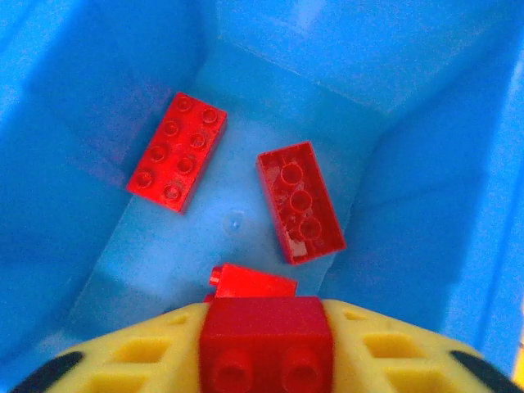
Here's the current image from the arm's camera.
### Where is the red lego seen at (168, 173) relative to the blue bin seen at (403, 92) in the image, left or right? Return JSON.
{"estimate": "left"}

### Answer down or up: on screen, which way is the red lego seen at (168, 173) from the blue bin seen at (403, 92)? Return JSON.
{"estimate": "down"}

